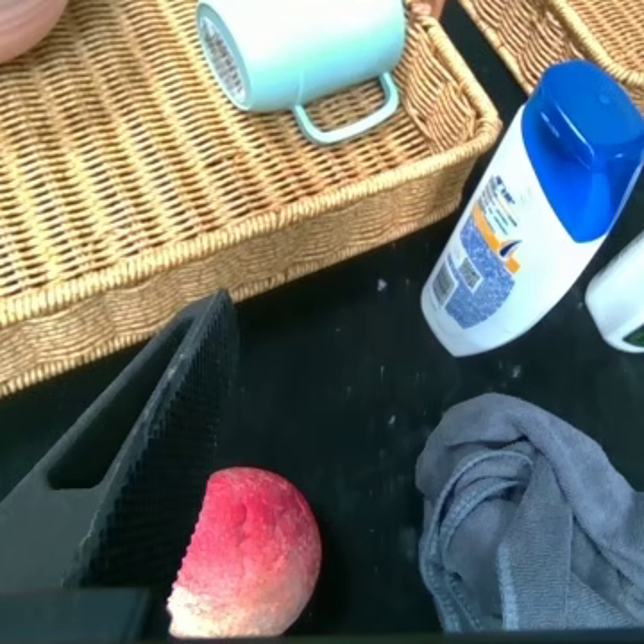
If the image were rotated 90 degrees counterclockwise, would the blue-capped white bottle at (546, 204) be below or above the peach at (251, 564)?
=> above
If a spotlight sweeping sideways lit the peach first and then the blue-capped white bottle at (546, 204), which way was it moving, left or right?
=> right
